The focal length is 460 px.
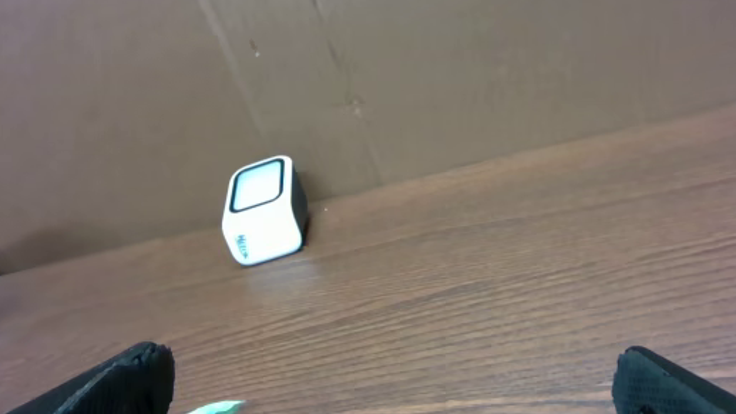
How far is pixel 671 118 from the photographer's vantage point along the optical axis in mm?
534

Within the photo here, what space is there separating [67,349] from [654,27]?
0.761m

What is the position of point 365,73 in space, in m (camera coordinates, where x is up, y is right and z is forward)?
(0.171, -0.003, 0.588)

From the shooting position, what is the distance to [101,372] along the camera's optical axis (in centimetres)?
8.0

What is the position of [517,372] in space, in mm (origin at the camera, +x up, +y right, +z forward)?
(-110, 100, 304)

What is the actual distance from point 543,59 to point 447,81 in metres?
0.116

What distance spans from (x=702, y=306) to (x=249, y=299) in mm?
412

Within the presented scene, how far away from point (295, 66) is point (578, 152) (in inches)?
14.66

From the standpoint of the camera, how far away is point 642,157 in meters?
0.484

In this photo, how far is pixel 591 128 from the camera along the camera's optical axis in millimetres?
560

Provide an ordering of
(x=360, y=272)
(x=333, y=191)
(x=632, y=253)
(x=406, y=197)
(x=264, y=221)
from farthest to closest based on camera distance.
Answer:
1. (x=333, y=191)
2. (x=406, y=197)
3. (x=264, y=221)
4. (x=360, y=272)
5. (x=632, y=253)

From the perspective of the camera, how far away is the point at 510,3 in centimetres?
51.2

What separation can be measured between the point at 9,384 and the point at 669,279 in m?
0.661

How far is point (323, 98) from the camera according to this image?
24.28 inches

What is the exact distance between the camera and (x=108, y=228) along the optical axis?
82.0 centimetres

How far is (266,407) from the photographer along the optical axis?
0.359 metres

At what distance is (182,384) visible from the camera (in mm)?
420

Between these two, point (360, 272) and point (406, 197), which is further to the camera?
point (406, 197)

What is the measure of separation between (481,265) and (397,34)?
304 millimetres

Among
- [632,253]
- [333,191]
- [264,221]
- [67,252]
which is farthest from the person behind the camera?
[67,252]

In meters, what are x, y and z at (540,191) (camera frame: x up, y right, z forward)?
(0.017, 0.189, 0.496)

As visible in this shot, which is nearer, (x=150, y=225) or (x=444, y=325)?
(x=444, y=325)

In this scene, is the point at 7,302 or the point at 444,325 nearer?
the point at 444,325
